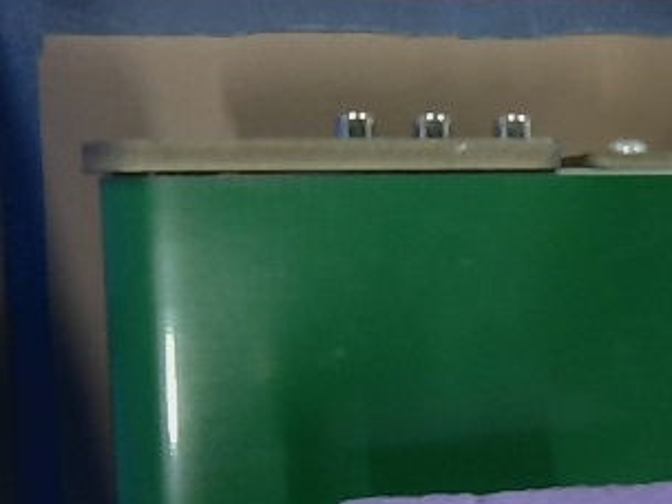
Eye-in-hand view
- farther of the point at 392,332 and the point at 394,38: point at 394,38
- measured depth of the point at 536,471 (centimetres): 18.0
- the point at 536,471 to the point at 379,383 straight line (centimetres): 3.3
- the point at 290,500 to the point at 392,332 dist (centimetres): 3.5
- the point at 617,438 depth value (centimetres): 17.9
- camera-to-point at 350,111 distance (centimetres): 24.2
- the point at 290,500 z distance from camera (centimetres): 18.1
